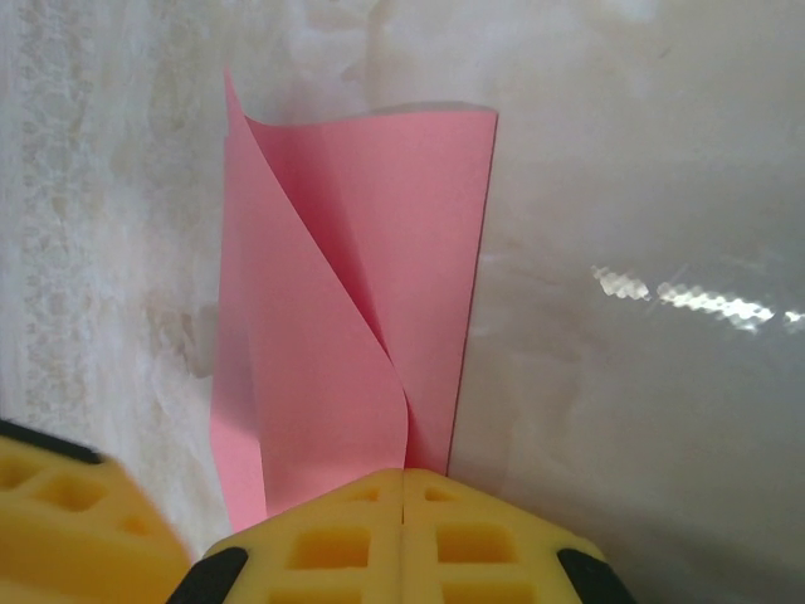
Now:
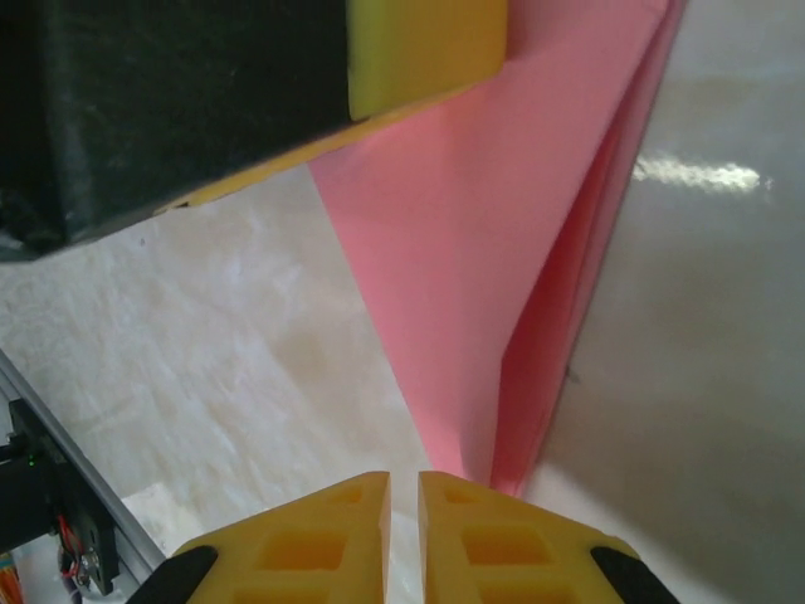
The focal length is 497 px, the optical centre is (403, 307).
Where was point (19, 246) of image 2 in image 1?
moved
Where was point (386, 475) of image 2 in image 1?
moved
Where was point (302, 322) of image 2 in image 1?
out of view
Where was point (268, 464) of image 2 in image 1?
out of view
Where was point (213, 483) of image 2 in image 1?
out of view
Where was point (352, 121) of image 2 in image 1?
moved
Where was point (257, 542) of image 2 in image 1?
on the gripper
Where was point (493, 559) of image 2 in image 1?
on the gripper
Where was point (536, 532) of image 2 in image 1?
on the gripper
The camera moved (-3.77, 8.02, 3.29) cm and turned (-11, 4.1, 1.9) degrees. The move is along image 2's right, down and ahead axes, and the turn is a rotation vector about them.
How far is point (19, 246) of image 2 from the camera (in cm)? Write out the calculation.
Match in image 1: it moved, so can't triangulate
Estimated depth ≈ 5.2 cm
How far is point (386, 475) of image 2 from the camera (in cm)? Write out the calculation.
Match in image 1: it moved, so can't triangulate
Estimated depth ≈ 8.7 cm
